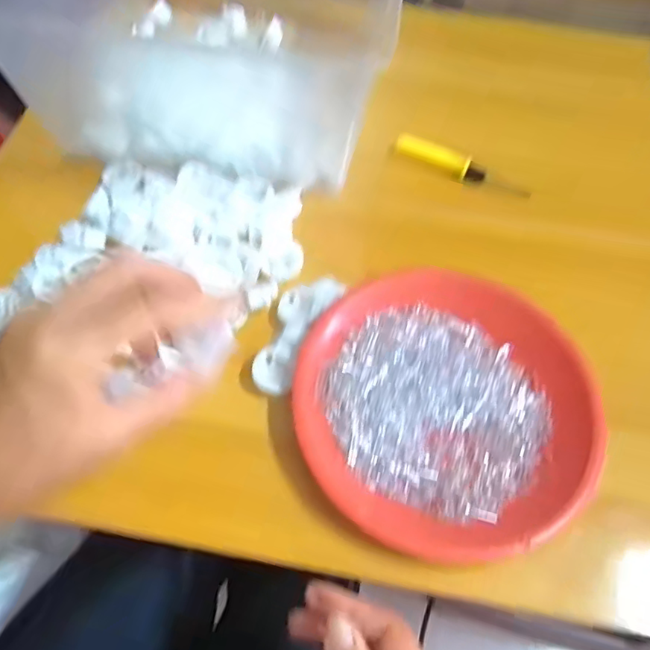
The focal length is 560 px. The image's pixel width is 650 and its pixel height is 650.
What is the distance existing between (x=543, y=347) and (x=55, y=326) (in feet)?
1.005

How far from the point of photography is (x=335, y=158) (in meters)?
0.466

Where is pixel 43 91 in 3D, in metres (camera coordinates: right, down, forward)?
(-0.360, -0.299, 0.711)

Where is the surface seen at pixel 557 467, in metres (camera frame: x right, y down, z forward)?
(0.143, 0.088, 0.343)

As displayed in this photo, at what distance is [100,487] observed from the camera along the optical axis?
349mm

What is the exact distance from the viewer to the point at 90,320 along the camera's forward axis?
0.712ft

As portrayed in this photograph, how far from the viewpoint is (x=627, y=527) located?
16.15 inches

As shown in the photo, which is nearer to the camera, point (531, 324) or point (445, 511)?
point (445, 511)

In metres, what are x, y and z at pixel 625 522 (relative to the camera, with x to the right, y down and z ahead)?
(0.223, 0.147, 0.413)

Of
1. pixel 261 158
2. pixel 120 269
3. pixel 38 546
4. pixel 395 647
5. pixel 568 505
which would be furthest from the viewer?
pixel 38 546

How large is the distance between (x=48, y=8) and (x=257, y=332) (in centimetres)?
58.0

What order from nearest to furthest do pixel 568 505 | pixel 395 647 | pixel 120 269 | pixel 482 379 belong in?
pixel 120 269, pixel 395 647, pixel 568 505, pixel 482 379

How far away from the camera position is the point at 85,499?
0.345m

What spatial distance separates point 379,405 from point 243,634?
209 millimetres

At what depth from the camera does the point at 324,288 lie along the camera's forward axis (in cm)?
41.0

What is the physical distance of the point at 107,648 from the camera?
394 millimetres

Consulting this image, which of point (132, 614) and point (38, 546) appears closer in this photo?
point (132, 614)

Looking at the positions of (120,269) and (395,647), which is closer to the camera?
(120,269)

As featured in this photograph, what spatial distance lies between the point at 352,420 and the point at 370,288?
10.1cm

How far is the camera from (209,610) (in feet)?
1.374

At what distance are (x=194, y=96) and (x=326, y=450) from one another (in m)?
0.329

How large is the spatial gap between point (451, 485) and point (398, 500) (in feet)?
0.115

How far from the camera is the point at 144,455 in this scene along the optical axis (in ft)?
1.179
